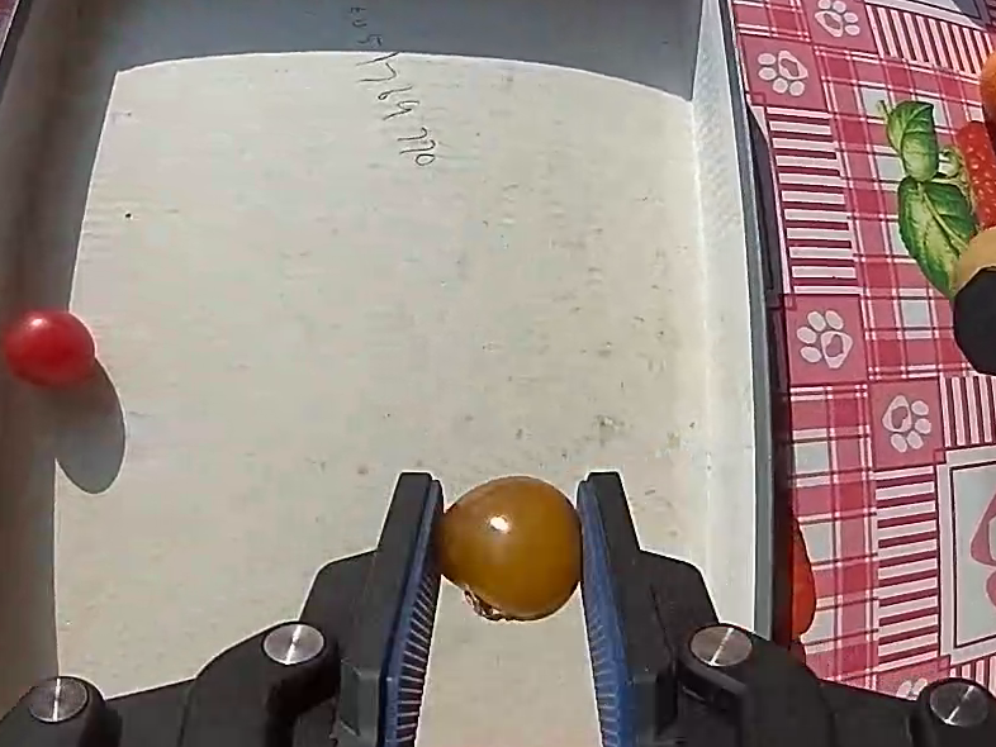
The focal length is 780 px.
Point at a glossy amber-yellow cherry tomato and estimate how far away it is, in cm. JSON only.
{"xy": [506, 541], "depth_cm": 10.9}
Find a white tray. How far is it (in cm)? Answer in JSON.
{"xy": [478, 256], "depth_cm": 21.5}
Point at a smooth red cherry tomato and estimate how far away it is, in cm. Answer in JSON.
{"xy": [48, 347], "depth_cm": 17.6}
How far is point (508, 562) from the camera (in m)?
0.108
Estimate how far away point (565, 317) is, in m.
0.215
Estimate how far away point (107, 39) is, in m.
0.216
